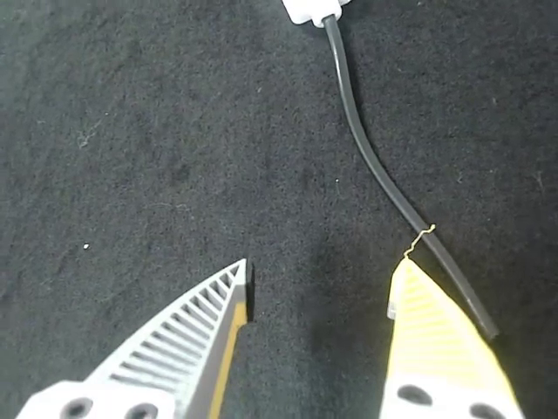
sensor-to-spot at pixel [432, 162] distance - 14.8 centimeters
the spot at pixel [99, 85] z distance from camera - 20.3 centimeters
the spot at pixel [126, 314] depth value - 17.2 centimeters
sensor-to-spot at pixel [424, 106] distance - 15.3 centimeters
